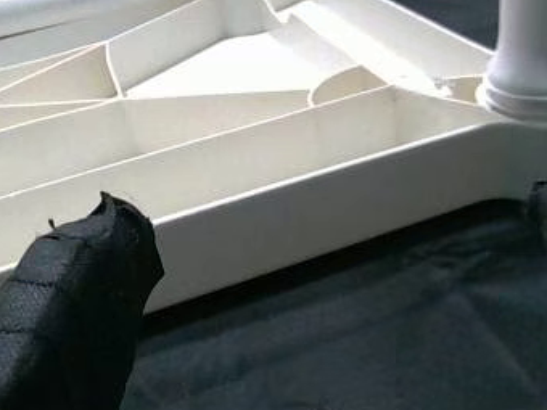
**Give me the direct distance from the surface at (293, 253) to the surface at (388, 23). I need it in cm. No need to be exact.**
19 centimetres

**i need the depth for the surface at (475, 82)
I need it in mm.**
257 millimetres

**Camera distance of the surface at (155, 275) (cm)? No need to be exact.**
10 centimetres

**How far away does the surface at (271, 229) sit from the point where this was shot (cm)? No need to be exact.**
22 centimetres

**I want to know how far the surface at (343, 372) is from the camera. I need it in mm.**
197 millimetres

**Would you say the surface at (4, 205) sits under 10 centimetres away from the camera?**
no

